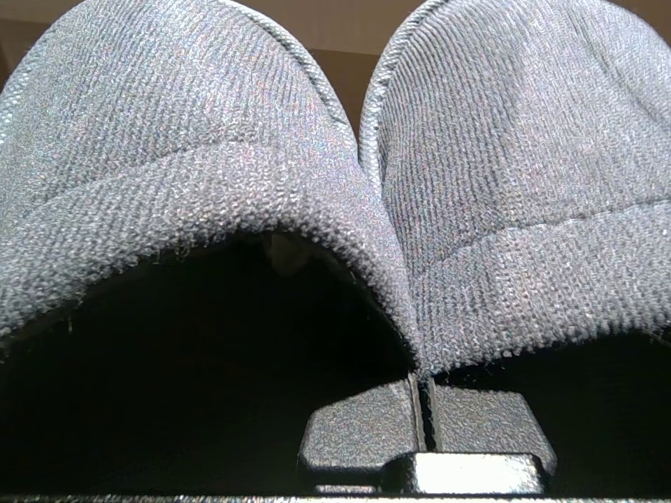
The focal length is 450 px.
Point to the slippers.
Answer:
(358, 210)

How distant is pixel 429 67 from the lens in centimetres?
12.2

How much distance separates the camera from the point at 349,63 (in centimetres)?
66.6

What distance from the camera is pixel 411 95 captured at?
4.79 inches

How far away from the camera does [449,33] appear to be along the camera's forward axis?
0.122 meters

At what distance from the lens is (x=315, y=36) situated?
0.659 metres

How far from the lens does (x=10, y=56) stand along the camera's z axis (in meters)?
0.708
